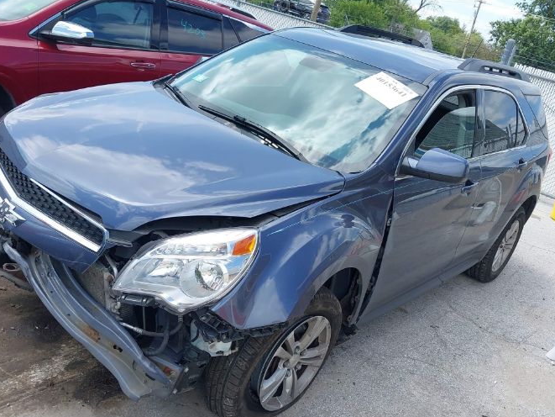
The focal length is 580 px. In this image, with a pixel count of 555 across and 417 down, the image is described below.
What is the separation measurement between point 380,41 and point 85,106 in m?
2.24

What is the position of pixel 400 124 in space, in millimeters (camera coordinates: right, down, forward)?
(700, -478, 3275)

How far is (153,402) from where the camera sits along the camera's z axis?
9.91 feet

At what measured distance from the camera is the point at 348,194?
292 centimetres

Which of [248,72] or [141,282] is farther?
[248,72]

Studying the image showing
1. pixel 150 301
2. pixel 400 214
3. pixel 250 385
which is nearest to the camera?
pixel 150 301

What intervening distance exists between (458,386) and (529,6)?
2131 inches

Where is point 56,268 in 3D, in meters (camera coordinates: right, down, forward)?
(-1.00, 0.27, 2.67)

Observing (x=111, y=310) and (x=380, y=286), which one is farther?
(x=380, y=286)

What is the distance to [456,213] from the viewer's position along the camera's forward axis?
392 centimetres

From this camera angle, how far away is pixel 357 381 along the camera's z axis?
3.60 meters

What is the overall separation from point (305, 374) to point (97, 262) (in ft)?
4.19

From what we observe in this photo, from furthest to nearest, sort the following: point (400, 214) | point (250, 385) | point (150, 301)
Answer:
point (400, 214) → point (250, 385) → point (150, 301)

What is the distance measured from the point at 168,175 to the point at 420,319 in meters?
2.78

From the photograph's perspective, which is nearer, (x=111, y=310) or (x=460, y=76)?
(x=111, y=310)

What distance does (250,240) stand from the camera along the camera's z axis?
8.01 feet

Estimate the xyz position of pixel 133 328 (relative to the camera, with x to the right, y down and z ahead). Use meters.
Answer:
(-0.61, 0.51, 2.46)

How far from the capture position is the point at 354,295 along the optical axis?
128 inches

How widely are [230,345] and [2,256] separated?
4.62 ft

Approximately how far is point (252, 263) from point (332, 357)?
1619 millimetres

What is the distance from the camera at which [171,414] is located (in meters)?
2.95

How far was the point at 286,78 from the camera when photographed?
12.0 ft

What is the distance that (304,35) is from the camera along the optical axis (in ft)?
13.5
